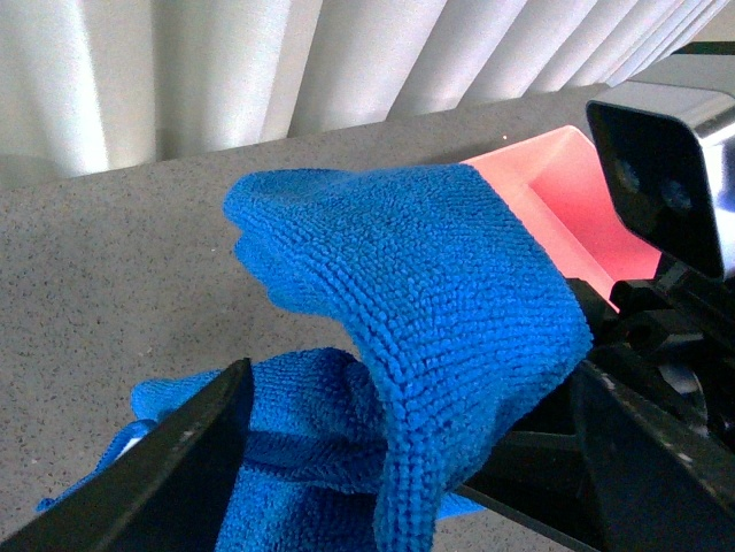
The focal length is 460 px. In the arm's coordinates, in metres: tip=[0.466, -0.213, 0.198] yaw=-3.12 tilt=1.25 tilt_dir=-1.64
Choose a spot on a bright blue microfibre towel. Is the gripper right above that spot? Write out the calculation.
Bright blue microfibre towel: pixel (465, 324)
Going straight down, the gripper lands at: (407, 379)
Offset right in the picture ~ 0.005 m
Offset up in the picture ~ 0.002 m
Picture right, in the arm's axes = (cos(yaw), sin(yaw)) = (cos(-3.12), sin(-3.12)) = (-1.000, -0.022)
Picture up, in the arm's axes = (-sin(yaw), cos(yaw)) = (0.022, -1.000)
Move = offset right * picture right + offset up * picture up = 0.005 * (-1.000, -0.022) + 0.002 * (0.022, -1.000) = (-0.005, -0.002) m
Goal = tip + move = (0.466, -0.213) + (-0.005, -0.002) = (0.461, -0.215) m
Distance to move = sqrt((-0.005)**2 + (-0.002)**2) = 0.005 m
Lined up (within 0.02 m)? 0.005 < 0.02, so yes
